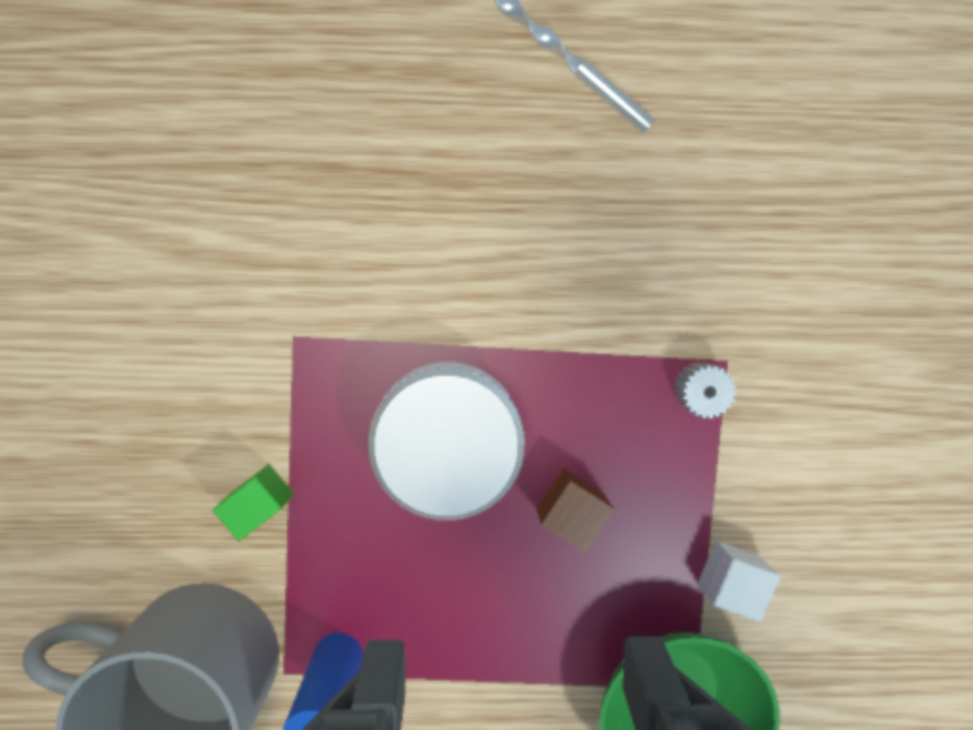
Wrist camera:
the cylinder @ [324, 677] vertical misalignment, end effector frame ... 5.9 inches down
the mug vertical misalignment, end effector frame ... 7.4 inches down
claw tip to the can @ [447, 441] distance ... 8.9 inches
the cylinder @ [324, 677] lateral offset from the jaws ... 3.5 inches left
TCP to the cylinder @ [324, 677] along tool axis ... 7.6 inches
